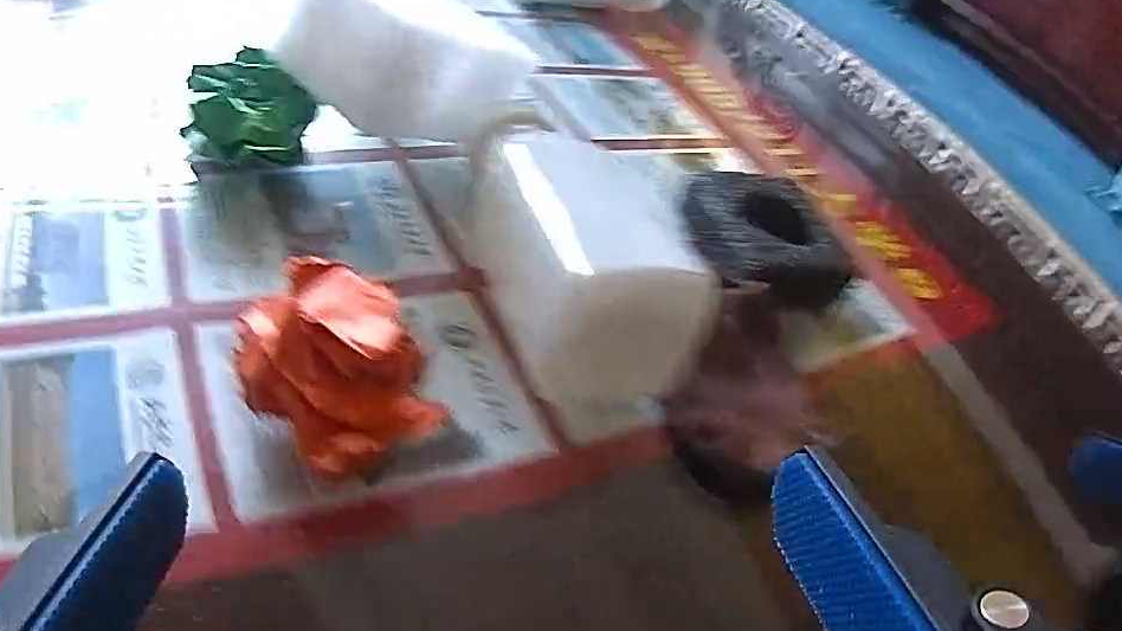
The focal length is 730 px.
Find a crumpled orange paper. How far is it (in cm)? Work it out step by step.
Location: (336, 369)
Opposite edges: (250, 408), (405, 322)
Apparent span = sqrt((405 - 250)^2 + (408 - 322)^2) = 177 px
Real span ≈ 4.8 cm
Distance from the camera = focal length * real span / apparent span = 730 * 4.8 / 177 = 19.8 cm
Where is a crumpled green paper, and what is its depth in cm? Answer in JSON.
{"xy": [250, 111], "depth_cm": 27.1}
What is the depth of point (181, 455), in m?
0.185
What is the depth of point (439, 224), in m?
0.293
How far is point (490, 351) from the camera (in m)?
0.245
